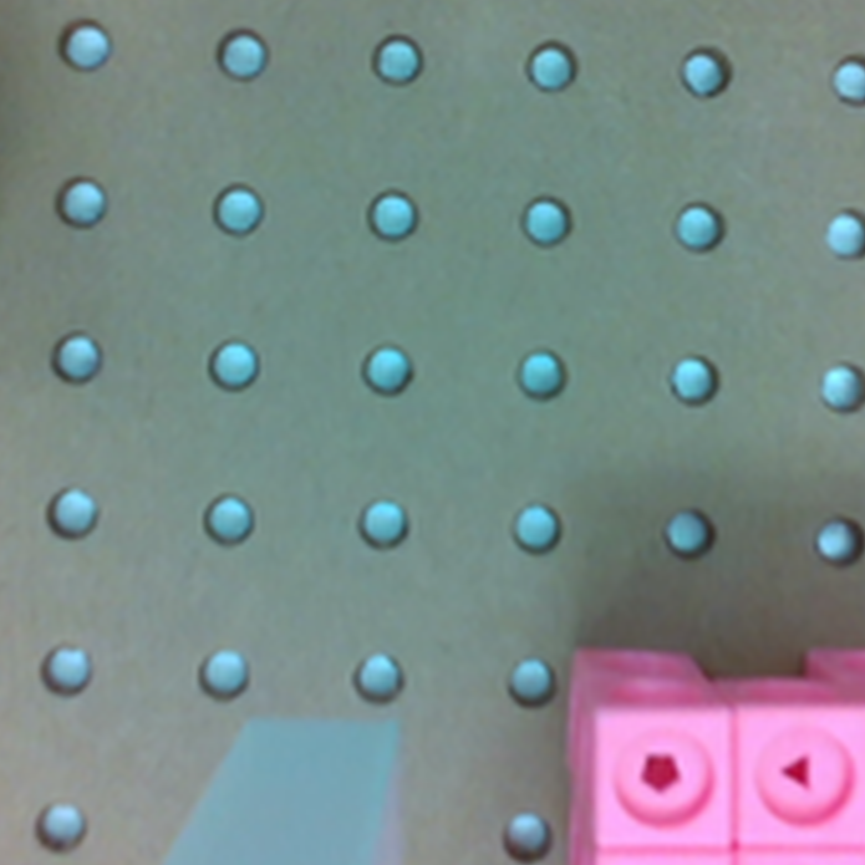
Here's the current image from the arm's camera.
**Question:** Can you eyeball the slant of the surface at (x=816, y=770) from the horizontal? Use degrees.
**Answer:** 6°

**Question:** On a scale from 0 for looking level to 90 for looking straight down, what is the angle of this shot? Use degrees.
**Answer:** 87°

